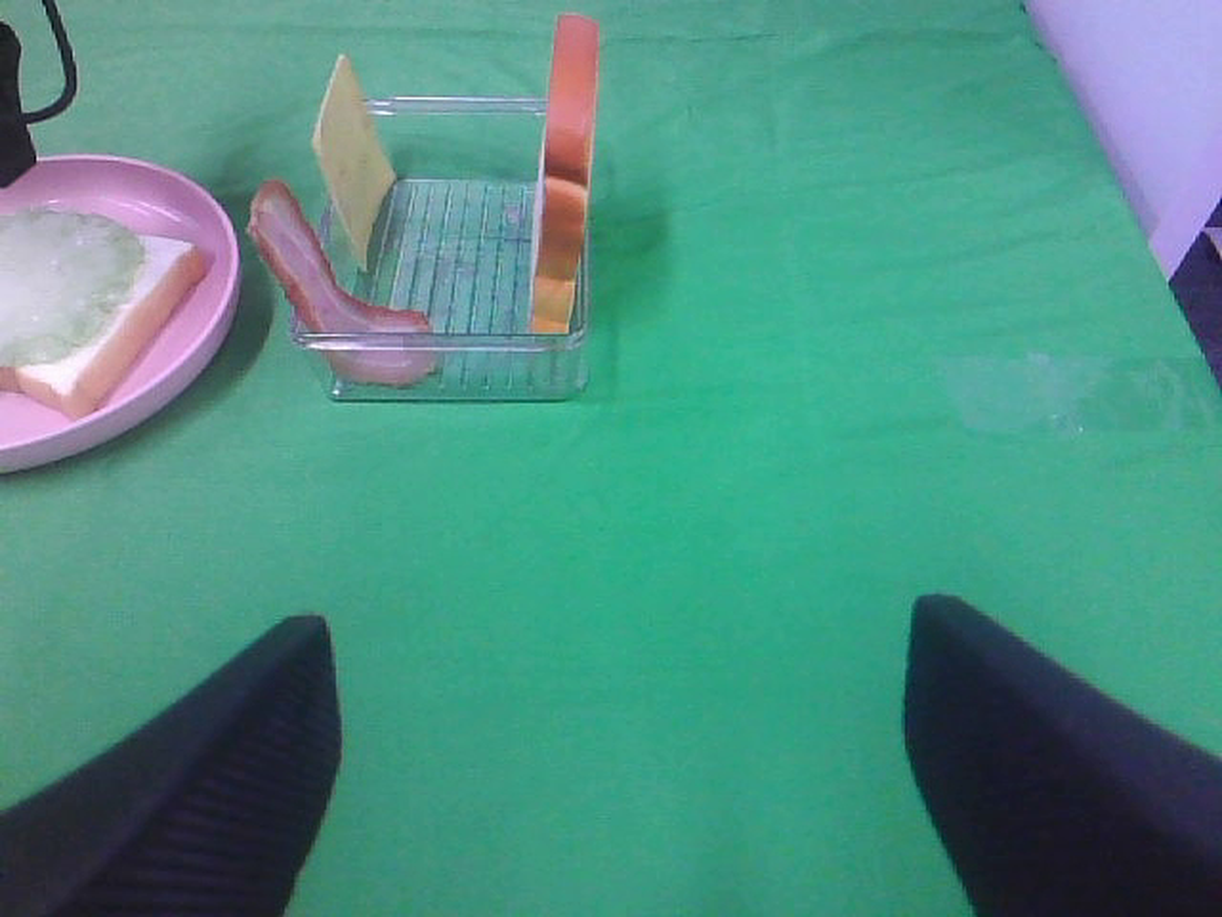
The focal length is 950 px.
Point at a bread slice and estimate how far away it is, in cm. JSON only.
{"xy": [73, 383], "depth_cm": 43.5}
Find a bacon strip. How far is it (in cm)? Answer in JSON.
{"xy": [281, 234], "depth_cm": 41.8}
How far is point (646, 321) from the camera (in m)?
0.495
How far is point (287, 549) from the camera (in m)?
0.406
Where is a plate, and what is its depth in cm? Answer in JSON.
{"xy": [149, 199], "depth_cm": 52.6}
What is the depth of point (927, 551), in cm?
41.0
